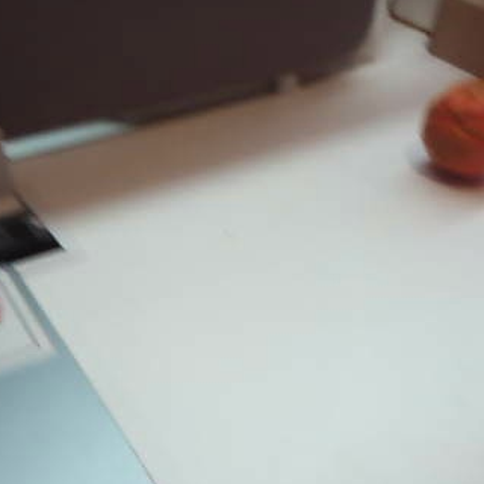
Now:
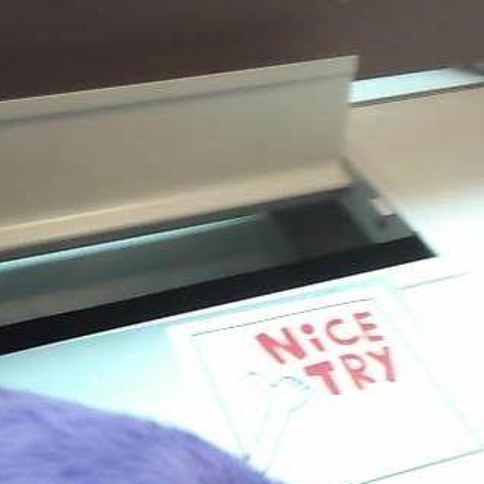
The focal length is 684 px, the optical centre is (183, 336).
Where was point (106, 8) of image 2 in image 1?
out of view
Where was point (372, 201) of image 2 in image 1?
[29, 220]
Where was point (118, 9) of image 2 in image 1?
out of view
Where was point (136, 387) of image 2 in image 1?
out of view
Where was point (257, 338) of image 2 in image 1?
out of view
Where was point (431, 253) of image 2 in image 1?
[59, 248]
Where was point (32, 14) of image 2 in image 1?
out of view
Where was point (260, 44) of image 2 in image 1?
out of view
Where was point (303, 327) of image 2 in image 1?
out of view
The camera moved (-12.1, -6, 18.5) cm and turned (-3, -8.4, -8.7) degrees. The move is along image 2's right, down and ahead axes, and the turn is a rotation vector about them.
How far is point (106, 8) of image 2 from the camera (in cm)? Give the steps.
Match in image 1: out of view, so can't triangulate
Estimated depth ≈ 31.2 cm
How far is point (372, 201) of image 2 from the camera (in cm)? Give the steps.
Match in image 1: (29, 220)
Lens distortion: small
Corrected for the turn = (29, 220) rotated by (3, 8.4, 8.7) degrees = (152, 171)
Disparity in x = 152 - 372 = -220 px
Pixels from centre = 152 - 183 = -31 px
Depth = (focal length * move right - pixels from centre * move ahead) / disparity = (684 * (-12.1) - (-31) * 18.5) / (-220) = (-8276.4 - (-573.5)) / (-220) = -7702.9 / (-220) = 35.0 cm
